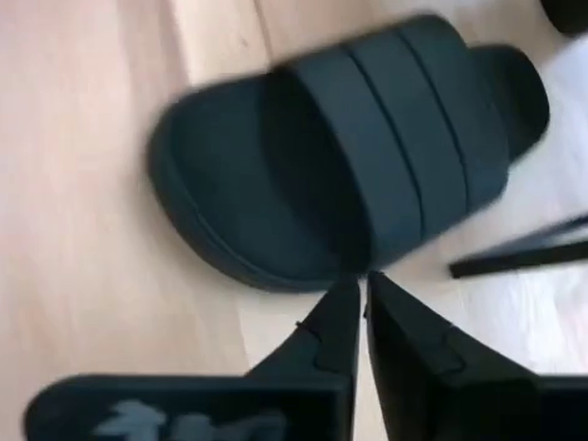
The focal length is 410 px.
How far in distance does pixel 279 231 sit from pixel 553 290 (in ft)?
0.781

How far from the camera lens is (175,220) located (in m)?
0.170

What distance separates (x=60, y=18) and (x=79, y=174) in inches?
2.59

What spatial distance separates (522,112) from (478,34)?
0.095 metres

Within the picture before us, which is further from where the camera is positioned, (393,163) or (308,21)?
(308,21)

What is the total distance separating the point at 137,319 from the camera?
16.1cm

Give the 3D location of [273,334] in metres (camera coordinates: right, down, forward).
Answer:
(-0.009, 0.052, 0.185)

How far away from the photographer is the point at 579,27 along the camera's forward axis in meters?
0.368

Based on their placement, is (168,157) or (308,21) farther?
(308,21)

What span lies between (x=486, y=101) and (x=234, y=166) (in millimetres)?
134

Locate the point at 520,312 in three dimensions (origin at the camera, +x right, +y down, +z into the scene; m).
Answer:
(0.157, 0.064, 0.270)

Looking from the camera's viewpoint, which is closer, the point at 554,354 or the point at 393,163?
the point at 393,163

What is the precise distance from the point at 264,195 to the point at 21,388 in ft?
0.359

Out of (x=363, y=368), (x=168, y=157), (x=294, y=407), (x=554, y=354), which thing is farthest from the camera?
(x=554, y=354)

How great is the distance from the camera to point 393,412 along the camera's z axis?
0.077 meters

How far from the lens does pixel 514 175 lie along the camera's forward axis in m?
0.298

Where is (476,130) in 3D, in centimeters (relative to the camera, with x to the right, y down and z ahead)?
(9.1, -4.5, 19.6)

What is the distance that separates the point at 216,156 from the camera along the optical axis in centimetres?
17.1

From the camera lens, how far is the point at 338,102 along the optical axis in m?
0.168

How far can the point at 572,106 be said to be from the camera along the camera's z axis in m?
0.366

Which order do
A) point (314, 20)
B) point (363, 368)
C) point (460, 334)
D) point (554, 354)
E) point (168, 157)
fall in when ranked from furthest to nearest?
1. point (554, 354)
2. point (314, 20)
3. point (363, 368)
4. point (168, 157)
5. point (460, 334)

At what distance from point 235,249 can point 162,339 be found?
0.149ft

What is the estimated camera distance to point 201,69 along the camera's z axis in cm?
19.4
